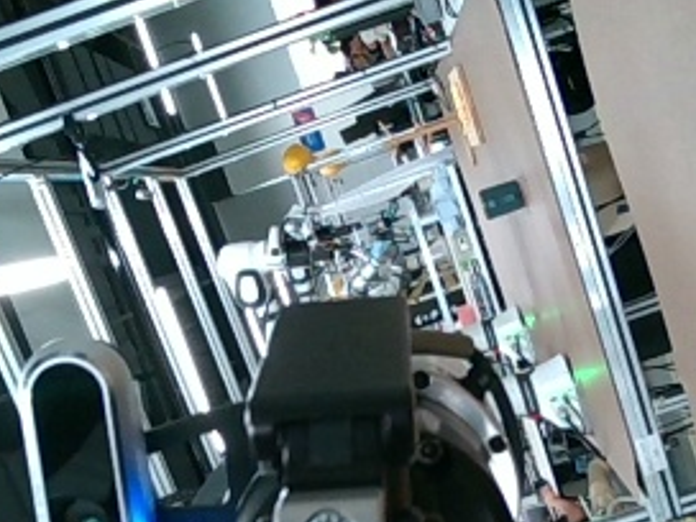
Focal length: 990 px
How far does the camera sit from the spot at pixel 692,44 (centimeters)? 88.9
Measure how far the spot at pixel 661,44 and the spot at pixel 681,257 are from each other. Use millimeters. 275
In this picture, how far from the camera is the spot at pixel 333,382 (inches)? 7.2
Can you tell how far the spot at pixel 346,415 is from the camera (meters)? 0.180
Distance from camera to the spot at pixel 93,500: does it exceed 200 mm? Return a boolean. True
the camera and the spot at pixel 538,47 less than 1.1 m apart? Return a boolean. False
